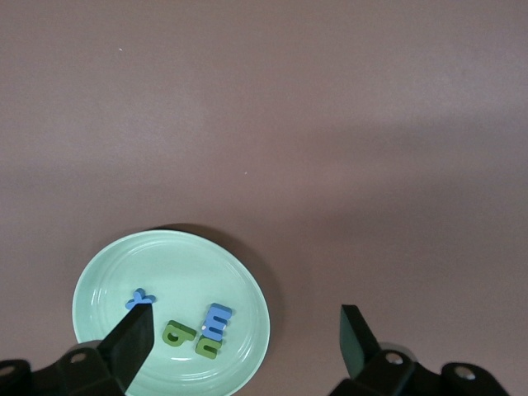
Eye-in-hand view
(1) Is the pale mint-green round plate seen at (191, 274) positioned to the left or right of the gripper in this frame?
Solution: Left.
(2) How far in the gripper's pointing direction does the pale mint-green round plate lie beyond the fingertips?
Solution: About 16.4 centimeters.
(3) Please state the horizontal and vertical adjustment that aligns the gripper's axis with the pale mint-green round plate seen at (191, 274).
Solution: 6.7 centimeters to the left; 2.7 centimeters down.
